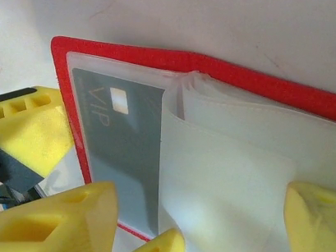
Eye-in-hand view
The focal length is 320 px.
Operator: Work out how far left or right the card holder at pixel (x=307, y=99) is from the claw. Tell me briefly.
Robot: About 1.1 inches to the right.
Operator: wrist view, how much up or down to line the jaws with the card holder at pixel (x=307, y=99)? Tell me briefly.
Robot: Around 1.2 inches up, I think.
